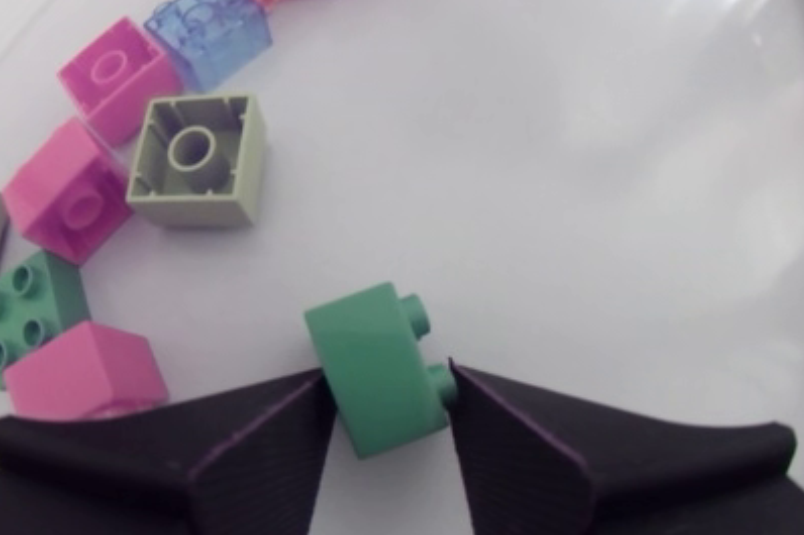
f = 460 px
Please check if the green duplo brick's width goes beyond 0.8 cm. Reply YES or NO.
YES

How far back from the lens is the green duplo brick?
8.6 cm

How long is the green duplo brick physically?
3.1 cm

